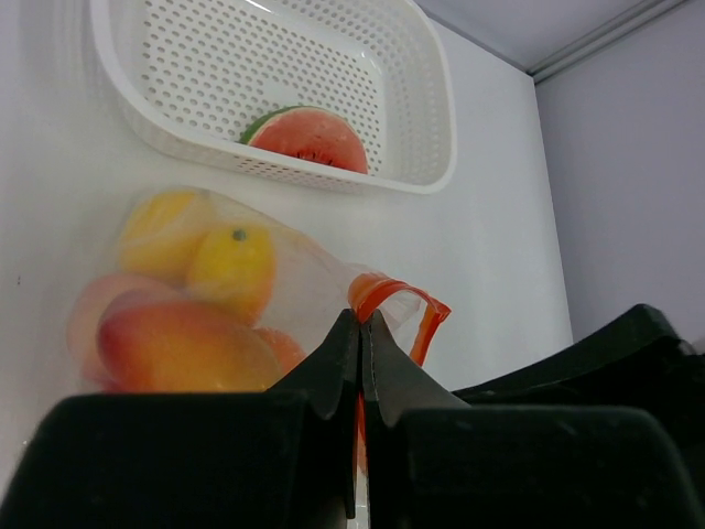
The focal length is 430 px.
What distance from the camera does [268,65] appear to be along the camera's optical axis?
0.45 m

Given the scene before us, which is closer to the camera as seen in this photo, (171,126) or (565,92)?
(171,126)

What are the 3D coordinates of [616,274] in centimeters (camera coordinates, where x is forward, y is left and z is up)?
(71.0, -43.0, -1.6)

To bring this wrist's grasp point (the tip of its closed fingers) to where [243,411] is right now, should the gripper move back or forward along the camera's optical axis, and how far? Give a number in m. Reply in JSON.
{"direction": "back", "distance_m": 0.115}

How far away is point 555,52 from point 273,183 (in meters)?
0.64

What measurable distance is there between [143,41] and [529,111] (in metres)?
0.64

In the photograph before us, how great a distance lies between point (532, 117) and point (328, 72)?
45.1 centimetres

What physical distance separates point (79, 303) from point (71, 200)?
3.16 inches

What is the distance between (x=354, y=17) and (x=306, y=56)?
0.07 m

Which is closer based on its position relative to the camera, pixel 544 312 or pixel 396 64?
pixel 396 64

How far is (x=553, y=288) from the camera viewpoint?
0.71 metres

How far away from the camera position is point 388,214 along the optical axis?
1.699ft

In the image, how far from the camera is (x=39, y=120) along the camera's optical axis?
1.049 feet

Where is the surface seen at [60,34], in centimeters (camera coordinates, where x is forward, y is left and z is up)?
(33.9, 23.7, 18.3)

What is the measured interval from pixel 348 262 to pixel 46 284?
0.27 m

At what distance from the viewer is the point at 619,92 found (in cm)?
71.8

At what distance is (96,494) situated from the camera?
0.099 ft

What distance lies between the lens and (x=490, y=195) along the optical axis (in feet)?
2.14

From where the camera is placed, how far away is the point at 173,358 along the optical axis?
0.728 ft

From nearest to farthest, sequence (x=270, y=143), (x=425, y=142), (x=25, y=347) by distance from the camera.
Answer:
(x=25, y=347) < (x=270, y=143) < (x=425, y=142)

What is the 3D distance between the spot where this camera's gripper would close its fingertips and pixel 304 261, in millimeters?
277

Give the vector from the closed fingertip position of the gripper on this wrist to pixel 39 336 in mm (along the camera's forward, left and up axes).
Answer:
(148, 224, -31)

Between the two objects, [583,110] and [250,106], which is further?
[583,110]

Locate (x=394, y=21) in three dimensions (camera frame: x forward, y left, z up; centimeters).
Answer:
(49.7, -4.3, 28.3)

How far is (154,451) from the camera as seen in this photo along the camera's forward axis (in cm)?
3.2

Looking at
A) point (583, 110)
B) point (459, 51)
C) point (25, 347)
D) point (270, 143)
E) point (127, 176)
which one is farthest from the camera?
point (583, 110)

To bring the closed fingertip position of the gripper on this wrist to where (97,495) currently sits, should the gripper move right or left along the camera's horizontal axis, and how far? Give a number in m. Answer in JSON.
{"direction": "left", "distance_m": 0.019}
